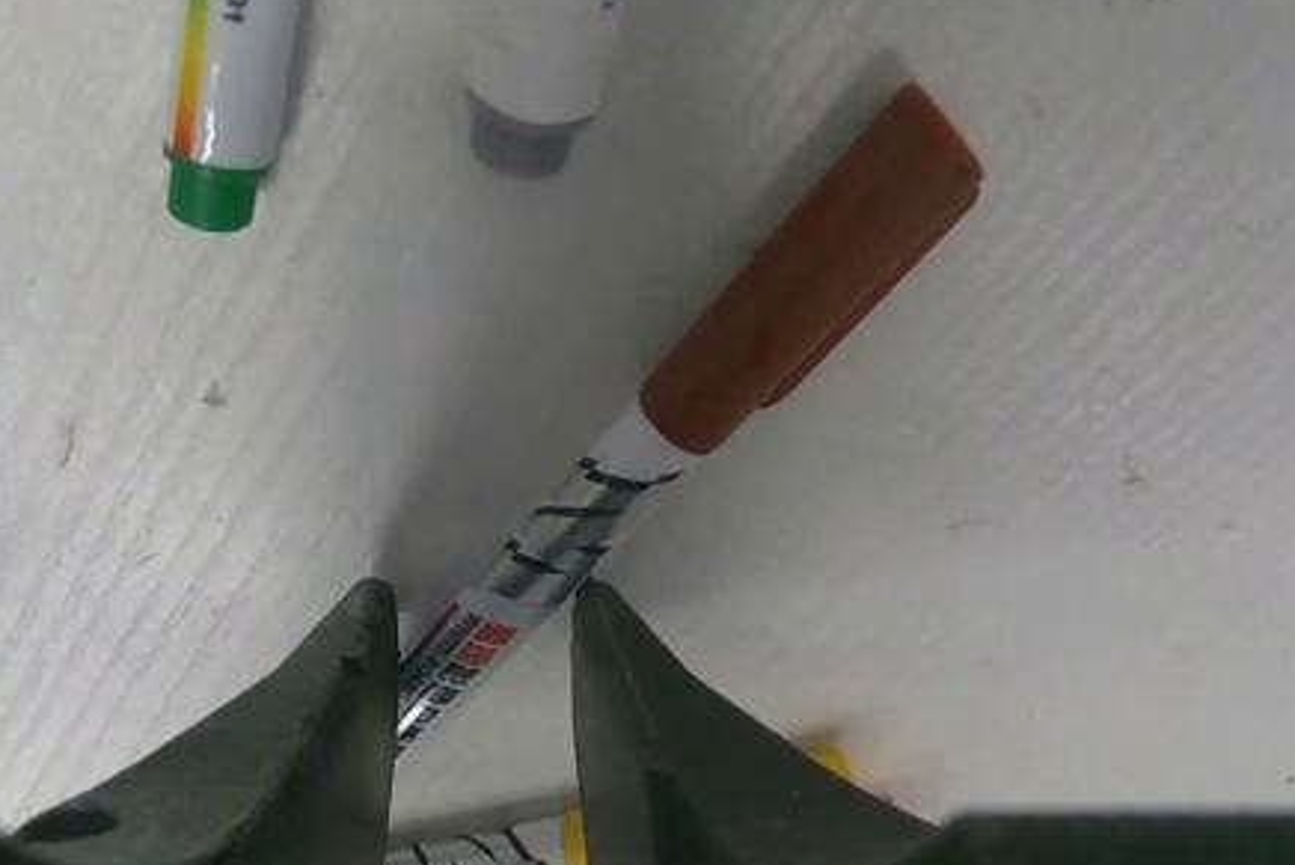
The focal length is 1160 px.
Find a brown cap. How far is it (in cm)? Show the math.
Location: (904, 182)
Opposite edges: (675, 441), (953, 128)
Apparent size = sqrt((953 - 675)^2 + (441 - 128)^2) = 419 px
Real size: about 4.2 cm
Distance = focal length * real size / apparent size = 1160 * 4.2 / 419 = 11.6 cm
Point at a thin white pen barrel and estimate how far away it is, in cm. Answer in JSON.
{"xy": [568, 533], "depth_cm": 13.7}
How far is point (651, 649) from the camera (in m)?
0.12
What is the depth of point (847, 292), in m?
0.12
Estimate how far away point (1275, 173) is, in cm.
11.3
